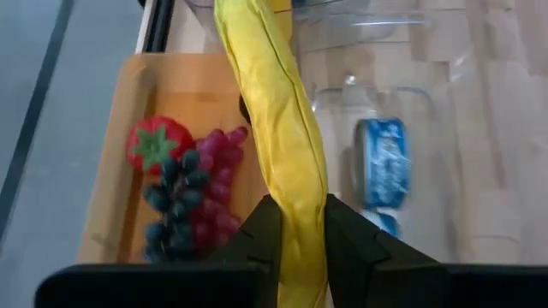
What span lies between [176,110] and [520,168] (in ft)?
1.284

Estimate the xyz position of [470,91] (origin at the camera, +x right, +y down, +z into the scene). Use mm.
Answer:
(226, -75, 319)

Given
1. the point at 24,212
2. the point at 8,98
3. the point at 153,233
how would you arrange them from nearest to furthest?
the point at 153,233, the point at 24,212, the point at 8,98

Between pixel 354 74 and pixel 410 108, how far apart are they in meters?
0.077

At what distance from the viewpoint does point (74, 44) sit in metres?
1.494

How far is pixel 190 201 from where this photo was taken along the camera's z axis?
0.240 meters

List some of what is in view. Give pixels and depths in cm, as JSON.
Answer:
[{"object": "tray", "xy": [126, 127], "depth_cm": 28.3}, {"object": "banana", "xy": [274, 128], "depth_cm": 9.9}, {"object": "red strawberry", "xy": [157, 140], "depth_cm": 26.8}]

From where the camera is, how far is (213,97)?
342 mm

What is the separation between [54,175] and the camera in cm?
129.0

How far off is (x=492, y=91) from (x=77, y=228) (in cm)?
149.0

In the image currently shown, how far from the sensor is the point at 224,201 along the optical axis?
10.83 inches

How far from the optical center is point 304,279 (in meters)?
0.092

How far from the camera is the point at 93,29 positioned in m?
1.508

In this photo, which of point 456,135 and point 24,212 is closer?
point 456,135

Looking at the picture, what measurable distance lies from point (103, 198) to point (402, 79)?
35.1 cm

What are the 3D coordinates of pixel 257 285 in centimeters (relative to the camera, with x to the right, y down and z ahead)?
(-0.3, 1.7, 3.7)

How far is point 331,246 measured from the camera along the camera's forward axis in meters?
0.084

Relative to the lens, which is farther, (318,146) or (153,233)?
(153,233)
